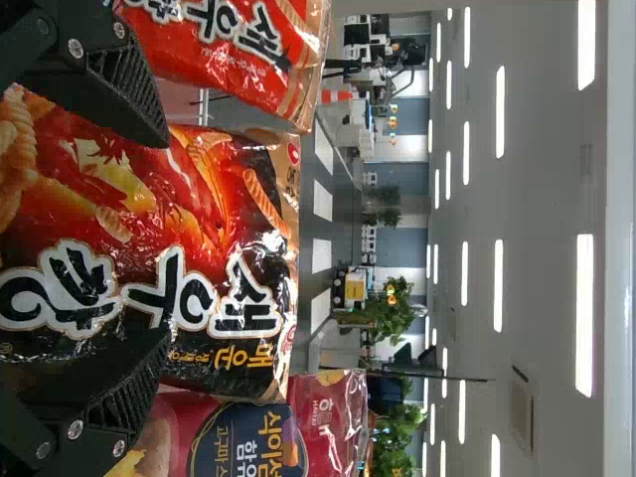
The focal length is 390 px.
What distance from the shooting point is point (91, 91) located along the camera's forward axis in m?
0.118

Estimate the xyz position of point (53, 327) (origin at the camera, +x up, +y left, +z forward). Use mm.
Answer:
(-38, 112, 161)

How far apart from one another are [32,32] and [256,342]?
0.168 meters

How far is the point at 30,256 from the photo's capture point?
0.157 m

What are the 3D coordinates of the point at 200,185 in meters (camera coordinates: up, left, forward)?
(0.026, 0.061, 0.197)

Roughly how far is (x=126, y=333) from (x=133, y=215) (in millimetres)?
55

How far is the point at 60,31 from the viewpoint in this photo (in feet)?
0.321

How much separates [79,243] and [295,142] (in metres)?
0.141

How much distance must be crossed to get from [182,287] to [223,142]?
8.2 centimetres

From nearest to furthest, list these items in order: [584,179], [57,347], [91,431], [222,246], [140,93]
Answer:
[91,431] < [140,93] < [57,347] < [222,246] < [584,179]

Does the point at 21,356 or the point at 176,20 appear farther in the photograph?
the point at 176,20

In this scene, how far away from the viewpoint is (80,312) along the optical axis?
16.5 cm

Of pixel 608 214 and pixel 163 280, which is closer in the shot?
pixel 163 280

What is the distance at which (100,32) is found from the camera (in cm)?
11.2

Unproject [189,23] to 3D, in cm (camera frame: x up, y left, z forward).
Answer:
(11.8, 7.3, 21.4)

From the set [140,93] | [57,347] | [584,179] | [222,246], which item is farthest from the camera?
[584,179]

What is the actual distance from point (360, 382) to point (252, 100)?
203mm

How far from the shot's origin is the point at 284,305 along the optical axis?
232 millimetres

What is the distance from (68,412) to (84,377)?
21 millimetres

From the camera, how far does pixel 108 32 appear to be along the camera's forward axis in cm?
11.6

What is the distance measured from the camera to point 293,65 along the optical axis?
247 millimetres

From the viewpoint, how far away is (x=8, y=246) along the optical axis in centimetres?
15.5

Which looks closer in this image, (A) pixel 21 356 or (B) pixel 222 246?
(A) pixel 21 356
